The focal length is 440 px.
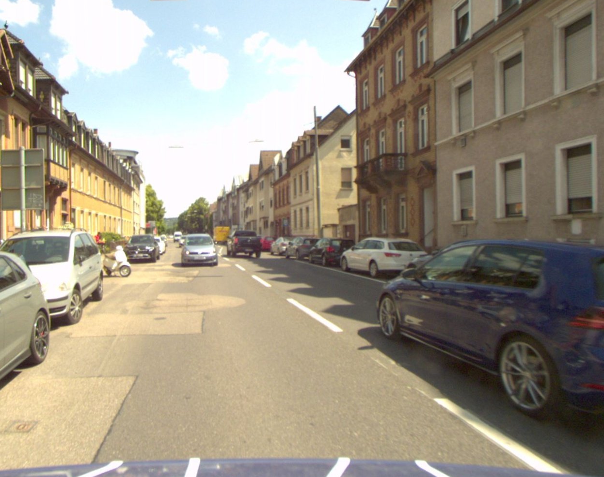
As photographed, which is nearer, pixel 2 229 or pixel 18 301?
pixel 18 301

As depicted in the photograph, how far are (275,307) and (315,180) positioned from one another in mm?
29911

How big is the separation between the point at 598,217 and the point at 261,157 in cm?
5315

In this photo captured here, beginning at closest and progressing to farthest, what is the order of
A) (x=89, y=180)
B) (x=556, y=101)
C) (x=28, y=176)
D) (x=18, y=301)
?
(x=18, y=301), (x=28, y=176), (x=556, y=101), (x=89, y=180)

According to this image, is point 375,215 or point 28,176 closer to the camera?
point 28,176

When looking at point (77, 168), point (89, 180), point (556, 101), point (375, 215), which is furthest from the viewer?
point (89, 180)

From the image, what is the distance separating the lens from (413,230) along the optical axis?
22366mm

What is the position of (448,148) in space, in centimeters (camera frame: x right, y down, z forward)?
(539, -359, 1948)

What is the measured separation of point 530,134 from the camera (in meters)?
15.3

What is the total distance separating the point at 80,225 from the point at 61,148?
783cm

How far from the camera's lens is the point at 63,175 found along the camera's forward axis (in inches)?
913

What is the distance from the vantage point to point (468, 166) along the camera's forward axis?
18197 mm

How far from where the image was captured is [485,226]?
17.3 metres

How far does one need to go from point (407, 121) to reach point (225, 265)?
36.1 feet

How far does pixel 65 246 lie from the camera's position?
759cm

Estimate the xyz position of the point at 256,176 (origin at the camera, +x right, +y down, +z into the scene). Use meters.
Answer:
(-8.16, -10.10, 71.53)

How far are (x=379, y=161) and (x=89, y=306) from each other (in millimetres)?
19704

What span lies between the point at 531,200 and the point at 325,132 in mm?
27369

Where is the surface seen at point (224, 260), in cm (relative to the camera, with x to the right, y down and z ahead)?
(-479, 128, 2576)

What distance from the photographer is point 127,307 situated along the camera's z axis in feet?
31.2

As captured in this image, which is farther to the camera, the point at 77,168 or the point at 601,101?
the point at 77,168

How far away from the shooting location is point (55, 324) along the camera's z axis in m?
6.31

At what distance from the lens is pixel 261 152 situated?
6278 cm
